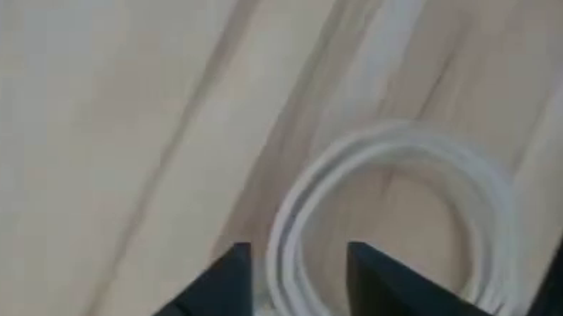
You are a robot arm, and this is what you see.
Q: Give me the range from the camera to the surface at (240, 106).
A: 9.9 in.
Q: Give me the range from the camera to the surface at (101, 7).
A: 9.5 in.
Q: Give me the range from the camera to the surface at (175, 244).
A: 9.6 in.
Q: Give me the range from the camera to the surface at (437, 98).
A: 10.7 in.
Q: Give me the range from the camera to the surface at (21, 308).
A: 9.0 in.
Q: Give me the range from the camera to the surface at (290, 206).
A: 10.0 in.
